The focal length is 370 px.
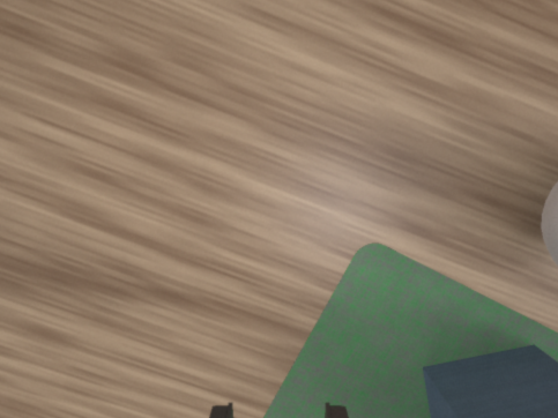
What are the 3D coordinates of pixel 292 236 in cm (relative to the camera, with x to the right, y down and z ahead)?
(0.6, 1.2, 15.9)

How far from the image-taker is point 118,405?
0.170m

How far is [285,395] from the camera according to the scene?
0.559 ft

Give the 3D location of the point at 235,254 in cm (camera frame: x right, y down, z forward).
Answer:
(-1.9, 2.0, 15.9)

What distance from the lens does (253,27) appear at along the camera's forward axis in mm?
145

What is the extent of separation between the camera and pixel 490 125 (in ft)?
0.502

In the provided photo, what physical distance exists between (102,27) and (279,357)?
15.5 cm

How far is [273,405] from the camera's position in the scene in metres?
0.171

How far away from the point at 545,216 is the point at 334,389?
11.3cm

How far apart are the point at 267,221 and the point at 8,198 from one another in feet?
0.354

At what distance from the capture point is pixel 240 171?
154mm

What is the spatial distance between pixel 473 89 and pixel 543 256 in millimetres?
78

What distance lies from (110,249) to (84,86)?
0.067m

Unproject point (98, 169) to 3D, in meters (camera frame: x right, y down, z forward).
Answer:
(-0.074, -0.016, 0.152)

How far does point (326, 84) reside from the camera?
0.149 metres

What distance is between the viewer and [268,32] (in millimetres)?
145

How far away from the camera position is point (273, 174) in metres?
0.154

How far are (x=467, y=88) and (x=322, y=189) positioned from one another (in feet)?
0.229
